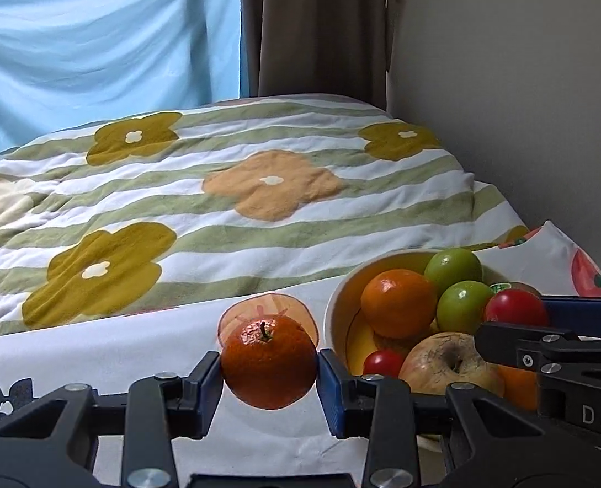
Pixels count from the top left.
Depth estimate for the spot at (368,280), please. (Unit: meters) Answer in JSON. Answer: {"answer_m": 0.35}
Depth estimate for the spot at (346,52), please. (Unit: meters) Answer in JSON. Answer: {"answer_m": 1.40}
Depth estimate for the spot at (391,32), please. (Unit: meters) Answer in JSON. Answer: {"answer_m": 1.32}
Depth estimate for the spot at (537,116), please. (Unit: meters) Answer in JSON. Answer: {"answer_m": 0.86}
Depth estimate for the spot at (339,31), please. (Unit: meters) Answer in JSON. Answer: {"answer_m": 1.35}
Depth estimate for the spot at (590,65), please. (Unit: meters) Answer in JSON. Answer: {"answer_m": 0.66}
